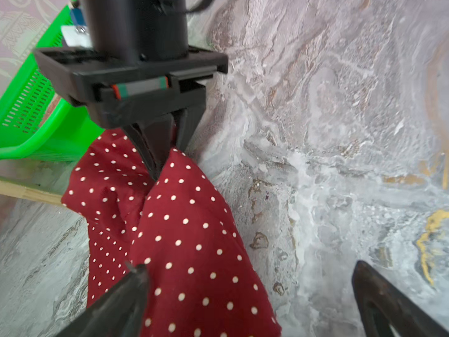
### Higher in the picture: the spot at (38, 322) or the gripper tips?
the gripper tips

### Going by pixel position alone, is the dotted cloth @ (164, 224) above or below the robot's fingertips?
above

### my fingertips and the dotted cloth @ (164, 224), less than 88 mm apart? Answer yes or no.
yes

